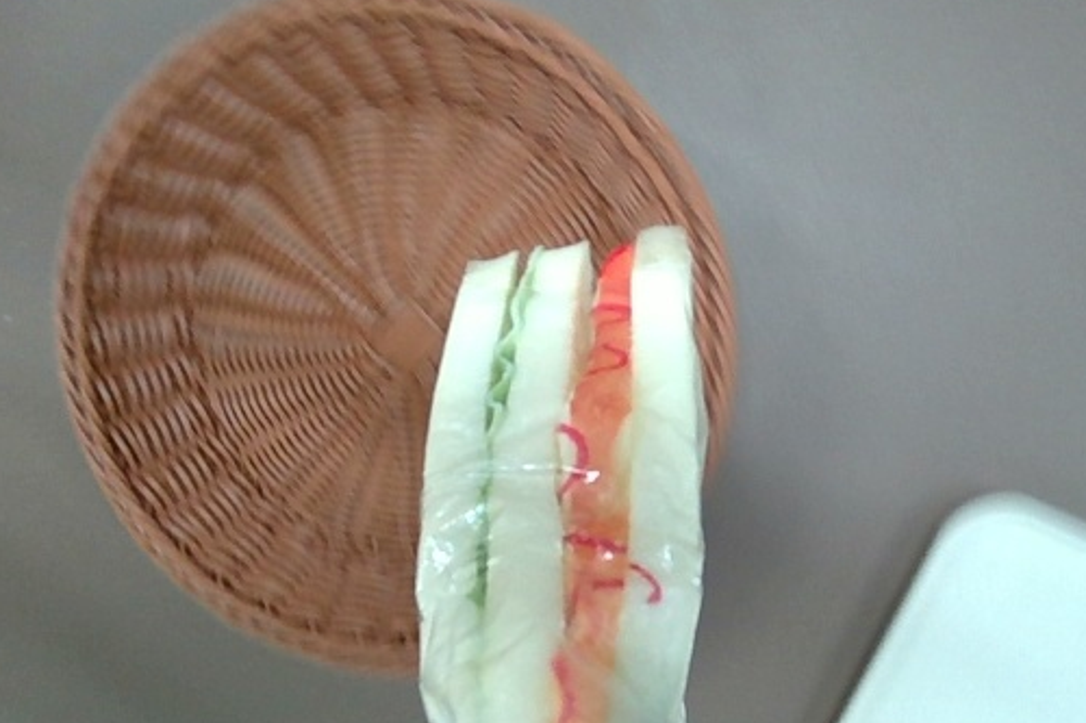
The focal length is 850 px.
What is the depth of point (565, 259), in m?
0.18
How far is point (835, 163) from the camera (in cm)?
38.7
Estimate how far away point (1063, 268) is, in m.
0.39
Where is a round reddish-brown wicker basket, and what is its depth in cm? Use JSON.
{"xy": [289, 196], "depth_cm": 39.0}
